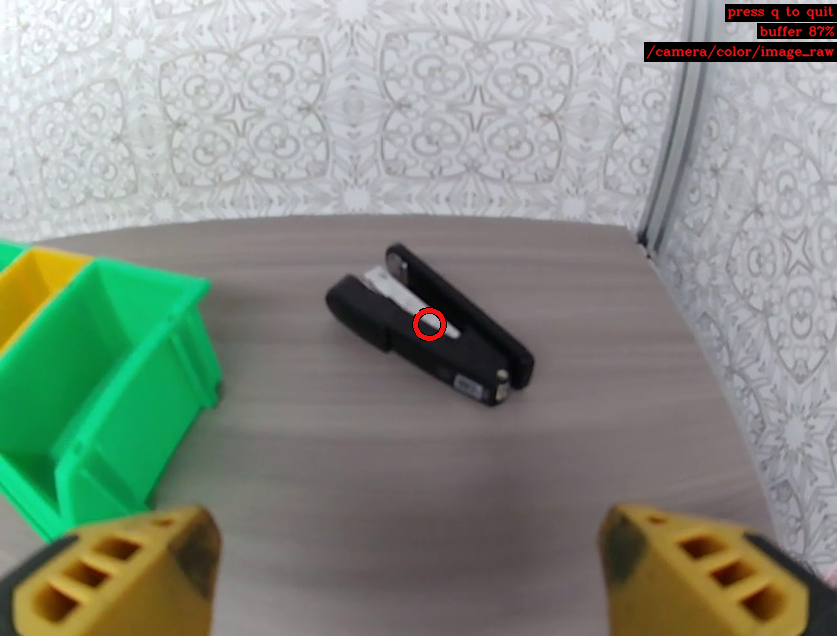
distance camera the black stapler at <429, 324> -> ~0.283 m
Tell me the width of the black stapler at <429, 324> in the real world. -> ~0.056 m
